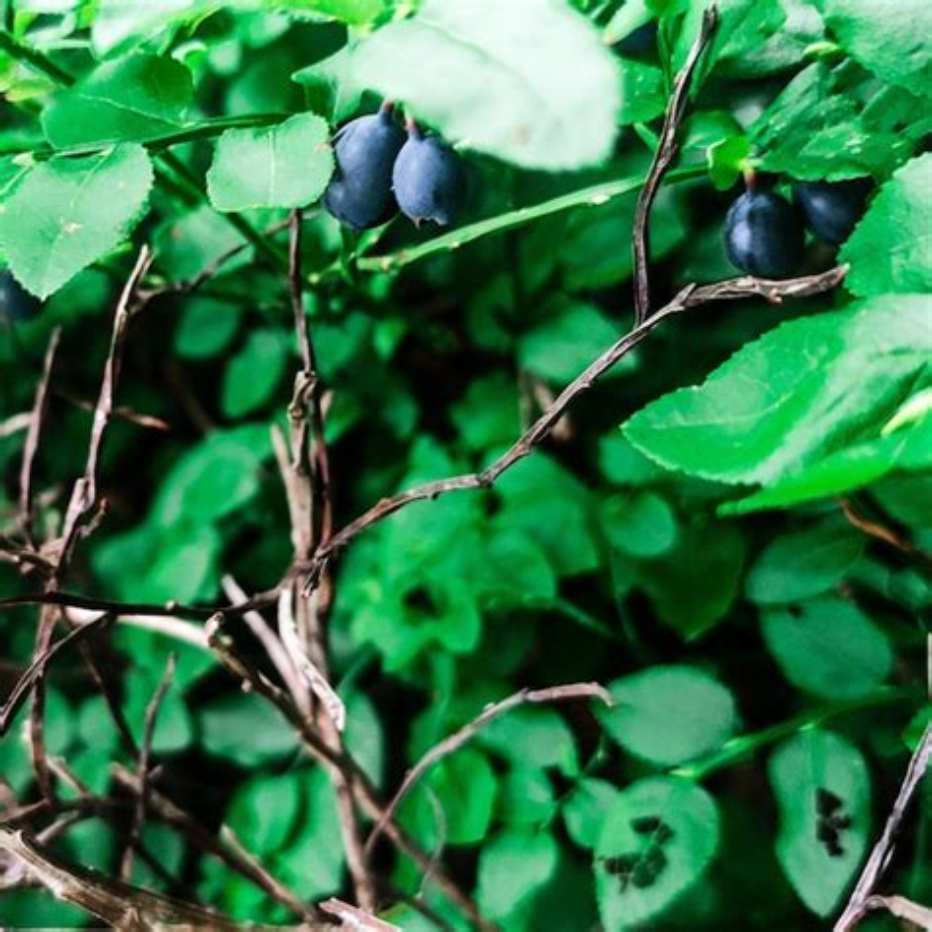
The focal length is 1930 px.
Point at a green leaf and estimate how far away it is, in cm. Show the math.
Position in the image: (815, 809)
Edge pixels: (818, 732), (824, 915)
Span in the image = √((824 - 818)² + (915 - 732)²) = 183 px
Physical span ≈ 1.7 cm
Distance from the camera = focal length × physical span / span in the image = 1930 × 1.7 / 183 = 17.9 cm
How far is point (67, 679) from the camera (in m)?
0.239
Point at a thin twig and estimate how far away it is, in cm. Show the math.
Position in the image: (571, 396)
Edge pixels: (303, 569), (846, 266)
Span in the image = √((846 - 303)² + (569 - 266)²) = 622 px
Physical span ≈ 5.0 cm
Distance from the camera = focal length × physical span / span in the image = 1930 × 5.0 / 622 = 15.5 cm
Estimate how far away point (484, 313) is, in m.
0.224
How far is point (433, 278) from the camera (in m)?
0.231
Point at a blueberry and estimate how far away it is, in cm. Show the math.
Position in the image: (364, 172)
Edge pixels: (352, 227), (384, 105)
Span in the image = √((384 - 352)² + (227 - 105)²) = 126 px
Physical span ≈ 1.1 cm
Distance from the camera = focal length × physical span / span in the image = 1930 × 1.1 / 126 = 16.8 cm
